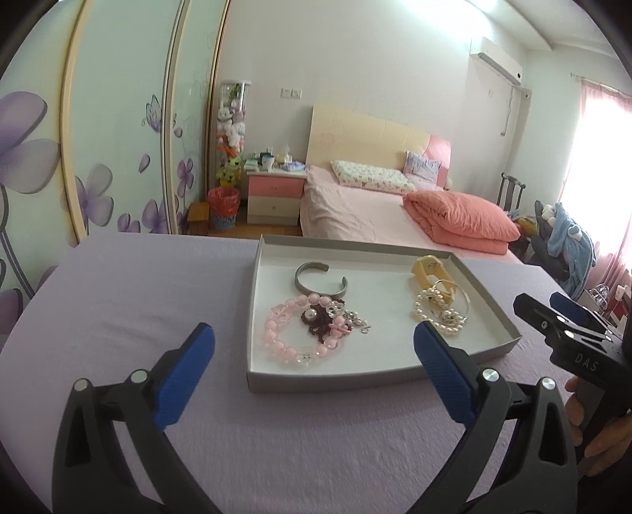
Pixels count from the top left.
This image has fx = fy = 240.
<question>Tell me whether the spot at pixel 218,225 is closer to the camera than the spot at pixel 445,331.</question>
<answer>no</answer>
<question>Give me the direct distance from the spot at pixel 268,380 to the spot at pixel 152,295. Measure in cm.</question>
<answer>18.1 centimetres</answer>
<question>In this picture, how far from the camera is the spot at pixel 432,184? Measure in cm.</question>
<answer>209.4 centimetres</answer>
